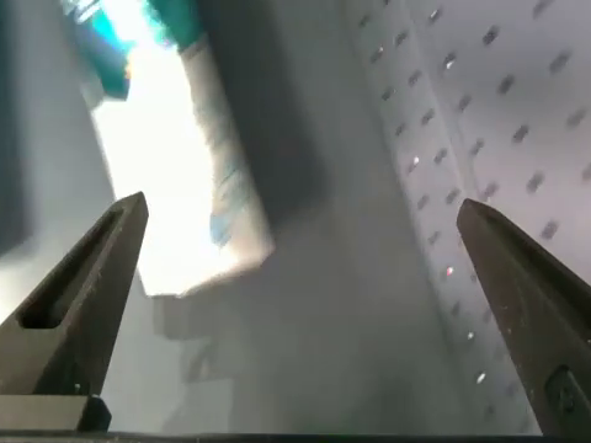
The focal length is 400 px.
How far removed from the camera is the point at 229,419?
211 mm

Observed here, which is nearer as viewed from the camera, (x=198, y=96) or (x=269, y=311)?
(x=198, y=96)

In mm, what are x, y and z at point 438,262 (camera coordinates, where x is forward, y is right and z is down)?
(269, 94, 27)

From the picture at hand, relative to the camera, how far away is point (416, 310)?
27.1 centimetres

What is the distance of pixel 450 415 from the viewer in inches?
10.83

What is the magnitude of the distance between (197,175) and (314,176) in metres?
0.102

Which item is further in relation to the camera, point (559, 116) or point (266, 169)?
point (266, 169)

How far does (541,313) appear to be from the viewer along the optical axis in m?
0.087

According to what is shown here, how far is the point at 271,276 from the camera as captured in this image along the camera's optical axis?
229mm

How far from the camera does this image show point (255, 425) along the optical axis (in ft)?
0.711

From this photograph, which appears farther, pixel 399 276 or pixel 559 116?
pixel 399 276

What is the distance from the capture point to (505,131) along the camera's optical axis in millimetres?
207

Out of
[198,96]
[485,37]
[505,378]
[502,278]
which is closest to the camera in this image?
[502,278]

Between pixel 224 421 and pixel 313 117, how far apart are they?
0.182 m

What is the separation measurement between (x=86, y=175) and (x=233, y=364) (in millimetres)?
123

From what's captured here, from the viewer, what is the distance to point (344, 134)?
0.258 meters

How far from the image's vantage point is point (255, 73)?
0.239m

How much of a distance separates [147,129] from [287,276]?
0.366 feet

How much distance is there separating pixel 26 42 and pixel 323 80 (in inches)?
6.37

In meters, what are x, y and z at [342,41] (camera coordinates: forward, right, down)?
(0.262, 0.030, -0.117)

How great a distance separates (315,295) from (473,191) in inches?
4.28

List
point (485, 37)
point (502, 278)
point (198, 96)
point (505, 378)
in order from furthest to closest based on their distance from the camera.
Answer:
1. point (505, 378)
2. point (485, 37)
3. point (198, 96)
4. point (502, 278)

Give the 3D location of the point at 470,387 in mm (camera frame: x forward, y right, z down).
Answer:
(280, 120, 114)
